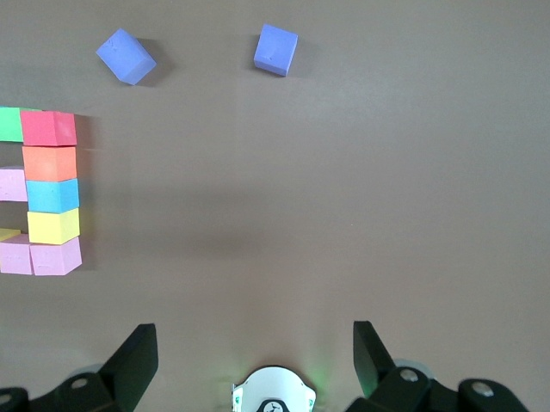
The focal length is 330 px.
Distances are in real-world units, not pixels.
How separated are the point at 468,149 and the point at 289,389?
24.33 inches

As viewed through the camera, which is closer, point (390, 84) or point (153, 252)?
point (390, 84)

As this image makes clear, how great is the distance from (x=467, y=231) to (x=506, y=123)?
0.221 metres

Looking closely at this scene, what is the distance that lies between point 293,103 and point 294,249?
0.289 metres

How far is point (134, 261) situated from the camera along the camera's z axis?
0.704 meters

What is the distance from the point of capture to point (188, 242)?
2.271ft

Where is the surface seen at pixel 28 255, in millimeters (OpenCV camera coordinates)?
(-475, 96, 639)

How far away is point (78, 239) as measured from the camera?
0.693 m

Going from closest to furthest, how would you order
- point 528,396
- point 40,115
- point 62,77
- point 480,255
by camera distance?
point 40,115
point 62,77
point 480,255
point 528,396

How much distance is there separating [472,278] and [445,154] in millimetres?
273

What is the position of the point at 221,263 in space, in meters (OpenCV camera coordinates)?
(-0.112, 0.121, 0.700)

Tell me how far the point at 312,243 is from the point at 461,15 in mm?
504

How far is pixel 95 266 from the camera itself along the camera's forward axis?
0.709m

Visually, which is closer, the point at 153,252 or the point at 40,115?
the point at 40,115

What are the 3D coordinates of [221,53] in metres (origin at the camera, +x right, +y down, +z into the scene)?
(-0.098, -0.281, 0.613)

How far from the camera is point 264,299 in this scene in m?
0.716

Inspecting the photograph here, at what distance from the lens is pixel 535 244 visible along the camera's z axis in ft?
2.222

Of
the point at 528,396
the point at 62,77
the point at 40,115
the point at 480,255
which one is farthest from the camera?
the point at 528,396

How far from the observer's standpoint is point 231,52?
61.2 centimetres

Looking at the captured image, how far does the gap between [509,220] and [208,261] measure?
0.623 metres

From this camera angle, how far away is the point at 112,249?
700 millimetres

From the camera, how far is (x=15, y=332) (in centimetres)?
74.6

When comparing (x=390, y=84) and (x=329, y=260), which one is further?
(x=329, y=260)
